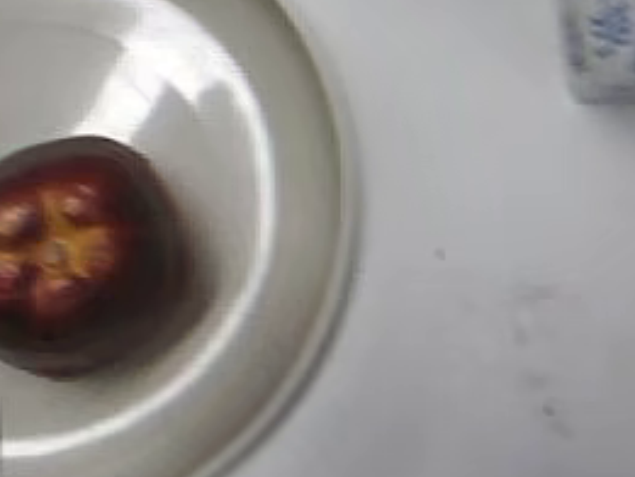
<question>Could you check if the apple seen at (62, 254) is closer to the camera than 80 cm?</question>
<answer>Yes</answer>
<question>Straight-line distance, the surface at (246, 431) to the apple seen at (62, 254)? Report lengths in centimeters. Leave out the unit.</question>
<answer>8.6</answer>
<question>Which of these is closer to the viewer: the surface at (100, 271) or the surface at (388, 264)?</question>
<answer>surface at (100, 271)</answer>
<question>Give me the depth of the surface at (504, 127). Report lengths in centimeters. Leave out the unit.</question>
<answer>38.4</answer>
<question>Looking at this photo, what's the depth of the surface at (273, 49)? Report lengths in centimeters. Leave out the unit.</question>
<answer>37.1</answer>
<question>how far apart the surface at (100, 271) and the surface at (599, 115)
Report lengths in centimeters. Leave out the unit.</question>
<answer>16.9</answer>
